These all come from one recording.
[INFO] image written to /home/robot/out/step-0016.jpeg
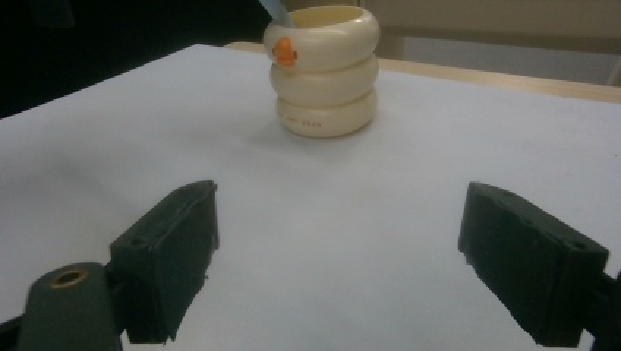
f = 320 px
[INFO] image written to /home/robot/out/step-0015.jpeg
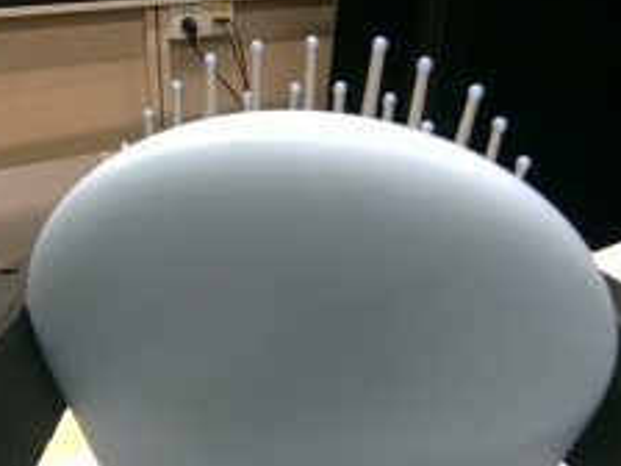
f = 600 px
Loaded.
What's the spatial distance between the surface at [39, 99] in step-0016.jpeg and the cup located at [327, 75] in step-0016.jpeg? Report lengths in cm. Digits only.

67.5

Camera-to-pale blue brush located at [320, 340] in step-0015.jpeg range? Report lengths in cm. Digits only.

7.1

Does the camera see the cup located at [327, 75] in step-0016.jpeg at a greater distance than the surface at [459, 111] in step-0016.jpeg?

no

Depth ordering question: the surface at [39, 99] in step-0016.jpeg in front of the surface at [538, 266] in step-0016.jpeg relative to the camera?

no

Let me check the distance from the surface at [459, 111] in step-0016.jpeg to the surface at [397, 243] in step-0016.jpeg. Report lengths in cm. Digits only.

19.0

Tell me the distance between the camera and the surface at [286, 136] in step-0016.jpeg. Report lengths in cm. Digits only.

31.9

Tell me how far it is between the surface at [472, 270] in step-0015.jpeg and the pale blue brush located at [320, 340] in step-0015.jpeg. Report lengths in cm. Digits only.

1.9

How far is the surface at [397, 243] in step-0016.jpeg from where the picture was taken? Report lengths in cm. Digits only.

20.5

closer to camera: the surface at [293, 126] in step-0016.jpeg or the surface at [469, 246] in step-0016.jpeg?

surface at [469, 246] in step-0016.jpeg

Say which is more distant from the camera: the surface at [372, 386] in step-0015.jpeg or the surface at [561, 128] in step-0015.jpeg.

surface at [561, 128] in step-0015.jpeg

